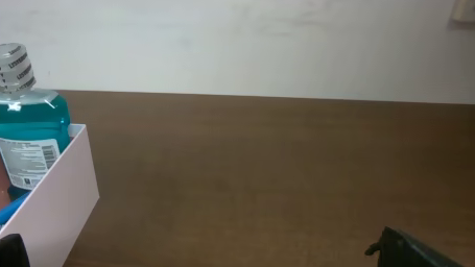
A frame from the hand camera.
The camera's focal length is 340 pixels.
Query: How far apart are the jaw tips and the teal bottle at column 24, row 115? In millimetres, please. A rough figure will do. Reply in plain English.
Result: Distance from the fingertips to the teal bottle at column 24, row 115: 236 millimetres.
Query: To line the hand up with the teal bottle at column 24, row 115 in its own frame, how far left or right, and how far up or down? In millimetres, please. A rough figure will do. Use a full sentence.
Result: Move the gripper 139 millimetres left and 36 millimetres down.
